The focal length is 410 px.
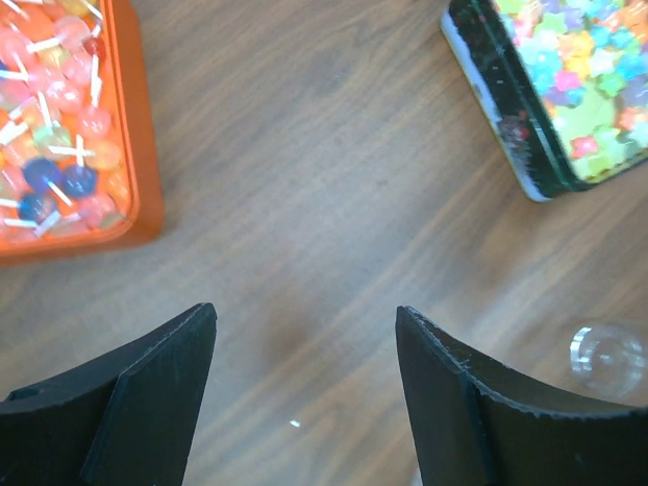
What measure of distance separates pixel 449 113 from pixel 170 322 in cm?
26.7

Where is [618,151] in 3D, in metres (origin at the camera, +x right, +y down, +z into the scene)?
(0.227, -0.070, 0.308)

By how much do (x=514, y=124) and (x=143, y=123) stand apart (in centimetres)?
25.4

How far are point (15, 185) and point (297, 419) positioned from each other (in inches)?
9.63

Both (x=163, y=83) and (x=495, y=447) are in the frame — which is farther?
(x=163, y=83)

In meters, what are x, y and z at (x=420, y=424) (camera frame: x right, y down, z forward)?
(0.027, 0.051, 0.112)

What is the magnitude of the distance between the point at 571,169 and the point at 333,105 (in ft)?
0.55

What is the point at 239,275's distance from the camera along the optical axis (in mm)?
283

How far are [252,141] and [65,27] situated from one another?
147mm

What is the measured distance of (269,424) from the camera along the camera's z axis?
0.28m

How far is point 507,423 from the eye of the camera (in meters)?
0.06

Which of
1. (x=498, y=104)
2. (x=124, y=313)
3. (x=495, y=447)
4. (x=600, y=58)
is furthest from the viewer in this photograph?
(x=600, y=58)

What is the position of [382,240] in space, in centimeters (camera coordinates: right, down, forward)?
(4.3, -0.2, 29.6)

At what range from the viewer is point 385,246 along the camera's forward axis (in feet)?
0.97

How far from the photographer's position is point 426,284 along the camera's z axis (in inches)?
11.65

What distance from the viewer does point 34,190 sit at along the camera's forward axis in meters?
0.27

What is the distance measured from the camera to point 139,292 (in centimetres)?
27.5

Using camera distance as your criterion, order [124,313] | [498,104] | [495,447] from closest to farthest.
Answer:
[495,447]
[124,313]
[498,104]

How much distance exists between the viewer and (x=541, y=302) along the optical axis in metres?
0.30

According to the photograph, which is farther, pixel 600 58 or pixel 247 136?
pixel 600 58

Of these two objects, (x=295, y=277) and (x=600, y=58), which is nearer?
(x=295, y=277)

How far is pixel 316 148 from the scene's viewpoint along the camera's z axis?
297 millimetres

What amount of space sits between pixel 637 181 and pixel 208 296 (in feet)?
1.13
